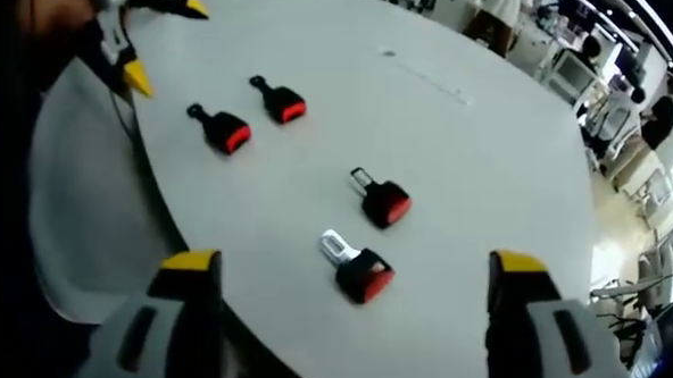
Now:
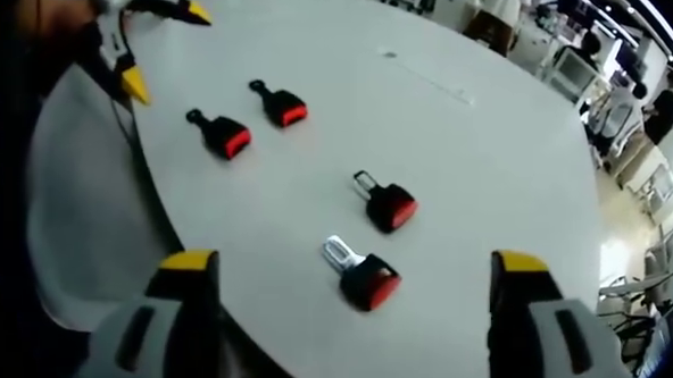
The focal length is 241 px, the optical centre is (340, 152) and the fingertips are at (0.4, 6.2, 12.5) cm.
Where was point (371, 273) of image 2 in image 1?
[365, 266]
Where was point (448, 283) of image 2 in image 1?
[441, 279]
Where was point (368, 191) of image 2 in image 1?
[365, 187]
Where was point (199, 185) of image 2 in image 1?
[200, 180]
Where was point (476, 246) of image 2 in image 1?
[472, 246]
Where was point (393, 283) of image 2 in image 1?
[387, 277]
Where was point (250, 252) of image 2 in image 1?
[250, 247]
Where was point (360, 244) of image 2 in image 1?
[356, 239]
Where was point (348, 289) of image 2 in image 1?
[344, 282]
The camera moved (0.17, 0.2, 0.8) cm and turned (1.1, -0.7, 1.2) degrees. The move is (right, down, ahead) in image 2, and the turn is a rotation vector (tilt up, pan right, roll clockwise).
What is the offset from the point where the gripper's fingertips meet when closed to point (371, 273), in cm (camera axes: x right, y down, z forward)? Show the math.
Same point in image 1: (365, 266)
Lens distortion: small
Without the rotation = (365, 266) rotated by (-1.1, 0.7, -1.2) degrees = (371, 271)
Shift in y = 271 - 273 = -2 px, too small to triangulate
Depth by eye ≈ 21.5 cm
Right of the camera ≈ 3.0 cm
Down from the camera ≈ 11.9 cm
From the fingertips = (right, down, depth) - fingertips = (3.0, 11.9, 21.5) - (0.4, 6.2, 12.5) = (2.6, 5.7, 9.0) cm
If I closed now, would that point be between the fingertips? no
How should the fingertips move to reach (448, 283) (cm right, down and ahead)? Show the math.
Same point in image 1: (441, 279)
Lens distortion: too large to triangulate
Depth by eye ≈ 23.1 cm
Right of the camera ≈ 12.6 cm
Down from the camera ≈ 15.3 cm
From the fingertips = (right, down, depth) - fingertips = (12.6, 15.3, 23.1) - (0.4, 6.2, 12.5) = (12.2, 9.1, 10.6) cm
If I closed now, would that point be between the fingertips? no
